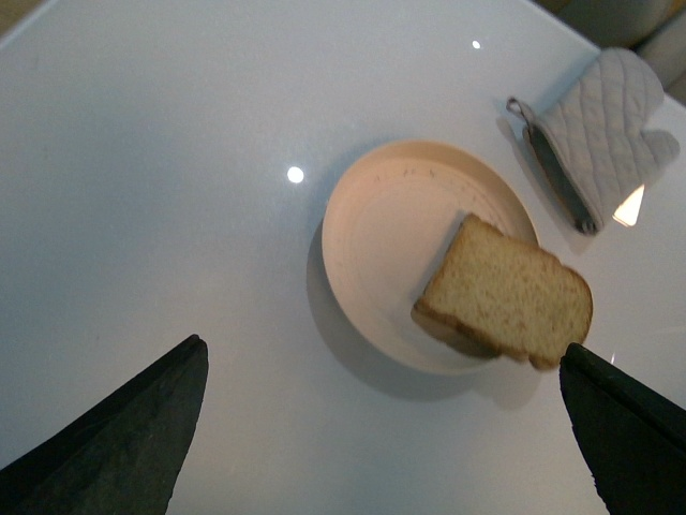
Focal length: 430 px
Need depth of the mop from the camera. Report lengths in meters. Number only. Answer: not in frame
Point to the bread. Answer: (x=507, y=293)
